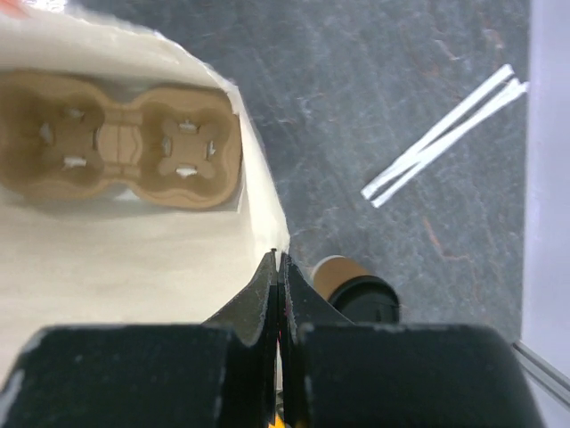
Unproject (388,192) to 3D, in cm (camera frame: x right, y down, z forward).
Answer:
(13.5, -2.9, 44.7)

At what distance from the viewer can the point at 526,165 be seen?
0.488m

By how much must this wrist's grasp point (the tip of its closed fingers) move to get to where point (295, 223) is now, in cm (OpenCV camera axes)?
(1.7, -1.0, 28.2)

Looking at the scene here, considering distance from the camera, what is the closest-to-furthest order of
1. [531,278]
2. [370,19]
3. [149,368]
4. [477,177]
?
[149,368]
[370,19]
[477,177]
[531,278]

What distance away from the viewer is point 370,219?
455 mm

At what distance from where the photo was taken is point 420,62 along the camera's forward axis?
405mm

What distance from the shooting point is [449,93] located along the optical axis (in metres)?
0.426

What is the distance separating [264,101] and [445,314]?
0.424 m

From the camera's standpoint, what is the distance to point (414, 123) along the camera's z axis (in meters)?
0.427

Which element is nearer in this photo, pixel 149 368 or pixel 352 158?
pixel 149 368

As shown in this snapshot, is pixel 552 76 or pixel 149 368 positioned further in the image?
pixel 552 76

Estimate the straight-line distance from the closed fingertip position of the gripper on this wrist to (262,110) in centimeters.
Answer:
26.8

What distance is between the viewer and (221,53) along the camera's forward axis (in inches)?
13.89

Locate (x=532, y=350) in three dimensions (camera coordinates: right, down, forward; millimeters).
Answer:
(434, 237, 601)

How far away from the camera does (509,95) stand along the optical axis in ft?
1.458

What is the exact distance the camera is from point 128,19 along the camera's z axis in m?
0.325

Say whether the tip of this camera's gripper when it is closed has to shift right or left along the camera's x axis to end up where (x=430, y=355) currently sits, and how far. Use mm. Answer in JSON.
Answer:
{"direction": "right", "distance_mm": 16}

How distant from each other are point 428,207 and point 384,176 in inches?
3.51

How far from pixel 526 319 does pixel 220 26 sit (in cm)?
64.8

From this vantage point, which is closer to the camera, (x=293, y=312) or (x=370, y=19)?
(x=293, y=312)

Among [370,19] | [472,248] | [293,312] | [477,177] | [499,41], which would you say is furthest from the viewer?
[472,248]

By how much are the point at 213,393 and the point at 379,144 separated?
16.74 inches

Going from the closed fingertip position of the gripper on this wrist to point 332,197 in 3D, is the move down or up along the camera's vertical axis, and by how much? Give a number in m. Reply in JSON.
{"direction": "up", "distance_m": 0.042}

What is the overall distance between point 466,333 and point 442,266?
52.5cm

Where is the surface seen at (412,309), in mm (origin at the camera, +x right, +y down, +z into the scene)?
(195, 143, 522)

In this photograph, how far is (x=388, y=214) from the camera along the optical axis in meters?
0.459

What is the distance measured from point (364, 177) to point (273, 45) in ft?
0.610
